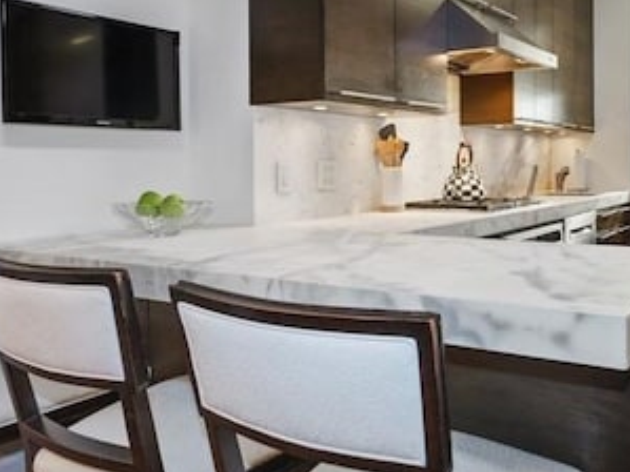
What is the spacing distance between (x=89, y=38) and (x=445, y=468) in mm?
1915

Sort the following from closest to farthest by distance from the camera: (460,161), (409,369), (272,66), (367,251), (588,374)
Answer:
(409,369), (588,374), (367,251), (272,66), (460,161)

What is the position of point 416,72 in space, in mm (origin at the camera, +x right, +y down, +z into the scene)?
(440, -709, 2818)

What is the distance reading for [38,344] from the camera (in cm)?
126

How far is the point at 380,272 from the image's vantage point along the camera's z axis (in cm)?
129

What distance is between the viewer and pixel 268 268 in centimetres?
143

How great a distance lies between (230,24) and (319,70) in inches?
17.3

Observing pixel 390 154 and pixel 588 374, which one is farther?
pixel 390 154

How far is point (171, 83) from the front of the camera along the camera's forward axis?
251cm

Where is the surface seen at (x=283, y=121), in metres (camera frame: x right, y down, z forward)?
(-0.12, -0.46, 2.67)

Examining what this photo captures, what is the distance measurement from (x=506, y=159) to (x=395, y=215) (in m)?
1.81

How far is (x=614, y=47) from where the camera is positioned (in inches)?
189

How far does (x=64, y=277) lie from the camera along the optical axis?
1.17m

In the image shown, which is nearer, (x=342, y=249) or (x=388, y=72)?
(x=342, y=249)

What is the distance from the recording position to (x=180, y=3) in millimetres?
2590

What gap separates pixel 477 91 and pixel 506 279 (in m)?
2.86

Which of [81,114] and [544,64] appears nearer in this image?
[81,114]

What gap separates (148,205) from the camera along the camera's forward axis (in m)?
2.18

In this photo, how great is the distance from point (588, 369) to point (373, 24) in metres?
1.73

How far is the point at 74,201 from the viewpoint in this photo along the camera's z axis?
7.63ft

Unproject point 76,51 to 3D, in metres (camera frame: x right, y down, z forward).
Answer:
(-0.74, -0.59, 2.21)

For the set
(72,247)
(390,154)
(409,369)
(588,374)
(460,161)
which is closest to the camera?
(409,369)

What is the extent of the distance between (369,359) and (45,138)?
1.78 metres
